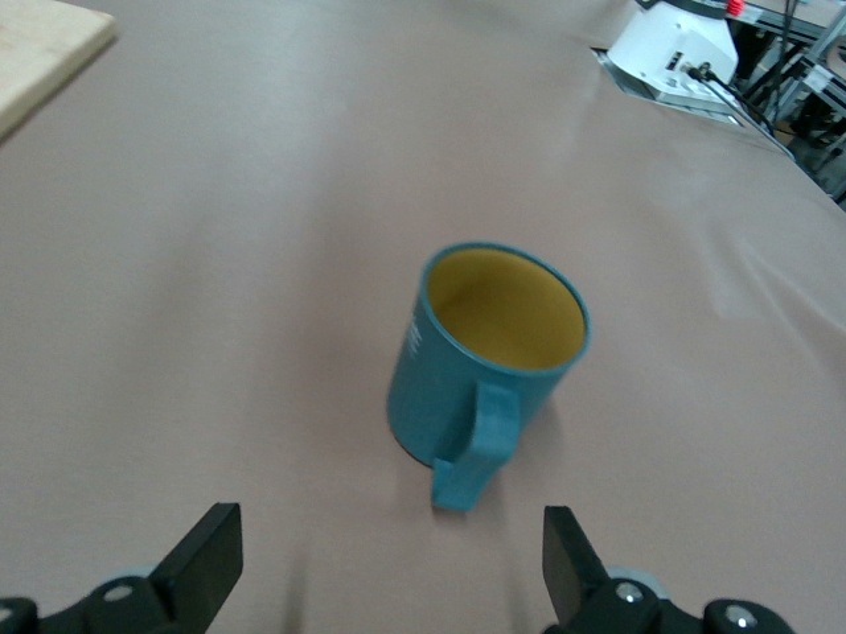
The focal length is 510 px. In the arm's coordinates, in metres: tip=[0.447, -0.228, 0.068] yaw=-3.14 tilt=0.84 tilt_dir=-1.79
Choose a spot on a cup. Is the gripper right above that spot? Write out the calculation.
Cup: pixel (500, 322)
Spot straight below the gripper: (361, 583)
Offset right in the image ≈ 0.061 m
Offset up in the image ≈ 0.124 m
Image right, in the arm's axes = (cos(yaw), sin(yaw)) = (cos(-3.14), sin(-3.14)) = (-1.000, -0.002)
Image up, in the arm's axes = (-sin(yaw), cos(yaw)) = (0.002, -1.000)
Move = offset right × image right + offset up × image up = 0.061 × (-1.000, -0.002) + 0.124 × (0.002, -1.000) = (-0.061, -0.124) m
Target = tip + move = (0.447, -0.228) + (-0.061, -0.124) = (0.386, -0.352) m
Distance to move = √((-0.061)² + (-0.124)²) = 0.138 m
Lined up (within 0.02 m)? 0.138 ≥ 0.02, so no
